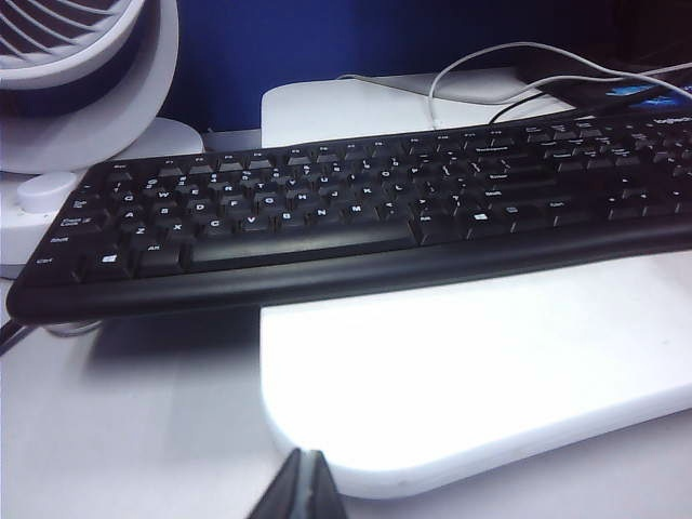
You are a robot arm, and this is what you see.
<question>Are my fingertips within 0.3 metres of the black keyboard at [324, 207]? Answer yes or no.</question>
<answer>Yes.</answer>
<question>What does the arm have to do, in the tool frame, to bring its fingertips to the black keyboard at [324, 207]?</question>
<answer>Left: 0.009 metres; down: 0.026 metres; forward: 0.186 metres.</answer>
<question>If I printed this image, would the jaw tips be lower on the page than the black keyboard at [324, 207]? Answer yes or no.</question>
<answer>Yes.</answer>
